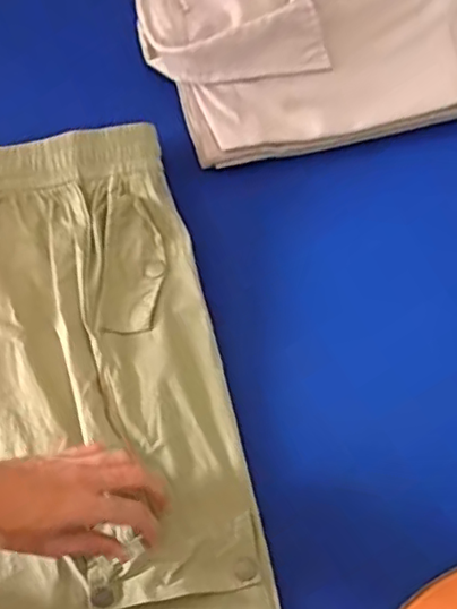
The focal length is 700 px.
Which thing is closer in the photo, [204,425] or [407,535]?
[204,425]

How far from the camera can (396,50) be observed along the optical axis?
2.334 ft

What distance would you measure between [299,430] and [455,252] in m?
0.228

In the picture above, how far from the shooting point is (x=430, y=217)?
728mm

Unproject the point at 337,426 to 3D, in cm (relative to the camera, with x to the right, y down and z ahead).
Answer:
(11.1, 12.6, 72.4)

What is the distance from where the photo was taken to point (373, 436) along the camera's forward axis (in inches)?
28.25

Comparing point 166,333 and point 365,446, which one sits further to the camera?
point 365,446

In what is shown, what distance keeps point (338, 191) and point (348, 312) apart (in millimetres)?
118

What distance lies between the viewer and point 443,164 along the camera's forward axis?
28.47 inches

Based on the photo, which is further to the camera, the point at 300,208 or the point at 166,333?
the point at 300,208

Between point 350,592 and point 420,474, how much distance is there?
137 millimetres

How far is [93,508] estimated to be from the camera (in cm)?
47.9

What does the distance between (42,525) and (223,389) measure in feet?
0.632

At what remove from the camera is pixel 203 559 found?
0.528m

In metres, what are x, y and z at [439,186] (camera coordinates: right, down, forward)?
(0.196, -0.106, 0.724)

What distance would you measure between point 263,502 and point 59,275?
310 mm

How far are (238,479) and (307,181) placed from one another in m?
0.312

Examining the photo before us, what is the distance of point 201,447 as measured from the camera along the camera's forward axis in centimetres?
56.4

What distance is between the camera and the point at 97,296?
1.984ft

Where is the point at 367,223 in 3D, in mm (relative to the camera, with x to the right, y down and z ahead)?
(132, -74, 731)

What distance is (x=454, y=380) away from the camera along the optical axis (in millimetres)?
722
